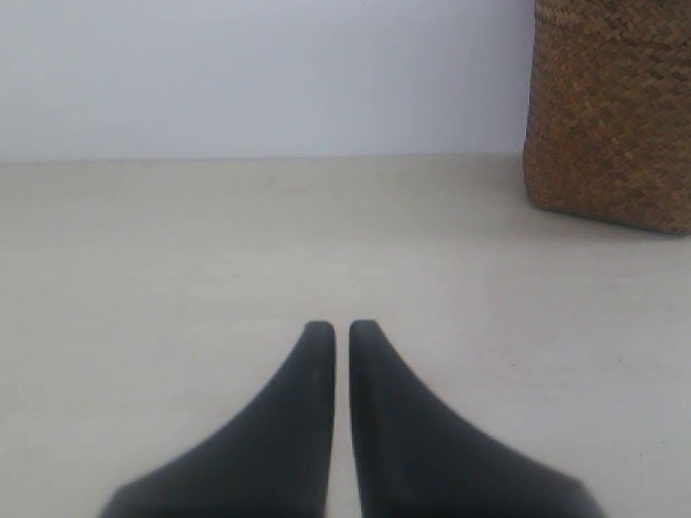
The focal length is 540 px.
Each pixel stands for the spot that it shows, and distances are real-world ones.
* **Euclidean distance the spot at 124,232 to the spot at 323,312:** 24.0 centimetres.
* **farther from camera (the spot at 61,158 vs the spot at 124,232):** The spot at 61,158.
* **measured depth of the spot at 107,158:** 69.5 centimetres.
